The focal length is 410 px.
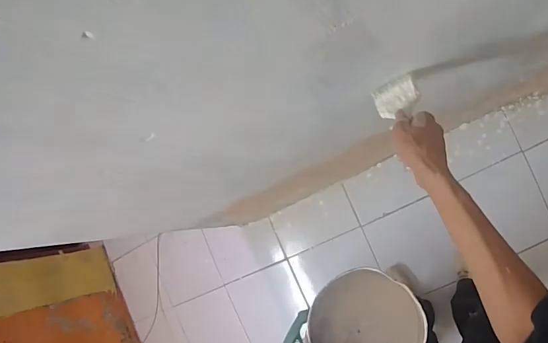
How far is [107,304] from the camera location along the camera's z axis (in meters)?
1.583

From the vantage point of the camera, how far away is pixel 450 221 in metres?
0.433

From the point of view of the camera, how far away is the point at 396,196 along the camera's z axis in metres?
1.256

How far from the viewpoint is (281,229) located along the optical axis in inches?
56.76

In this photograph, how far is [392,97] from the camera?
580 mm

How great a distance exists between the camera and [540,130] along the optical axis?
1.066 metres

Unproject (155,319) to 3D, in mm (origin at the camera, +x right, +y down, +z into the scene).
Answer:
(-519, 602, 1583)

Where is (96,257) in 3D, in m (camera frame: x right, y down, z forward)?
(-0.791, 0.353, 1.640)

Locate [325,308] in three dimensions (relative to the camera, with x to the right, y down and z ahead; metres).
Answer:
(0.063, 0.176, 0.501)

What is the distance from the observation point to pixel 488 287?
388mm

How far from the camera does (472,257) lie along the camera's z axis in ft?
1.331

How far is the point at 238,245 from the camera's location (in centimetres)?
149.2
